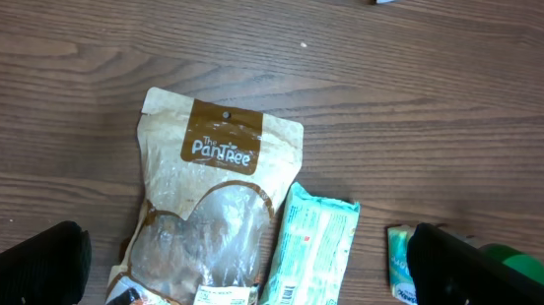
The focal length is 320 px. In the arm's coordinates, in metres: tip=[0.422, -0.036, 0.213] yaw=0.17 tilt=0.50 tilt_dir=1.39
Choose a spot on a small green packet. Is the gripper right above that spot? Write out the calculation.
Small green packet: pixel (400, 232)
Where the gripper would land: (197, 169)
Error right in the image ~ 0.213 m
Error up in the image ~ -0.070 m
Image right, in the arm's axes = (cos(yaw), sin(yaw)) = (cos(0.17), sin(0.17)) = (0.986, 0.169)
Image up, in the arm's axes = (-sin(yaw), cos(yaw)) = (-0.169, 0.986)
Move = error right * image right + error up * image up = 0.213 * (0.986, 0.169) + (-0.070) * (-0.169, 0.986) = (0.222, -0.033) m
New position = tip + move = (0.422, -0.036) + (0.222, -0.033) = (0.644, -0.069) m
Length of the move = sqrt(0.222**2 + (-0.033)**2) = 0.224 m
Lined up (within 0.02 m)? 0.224 >= 0.02, so no
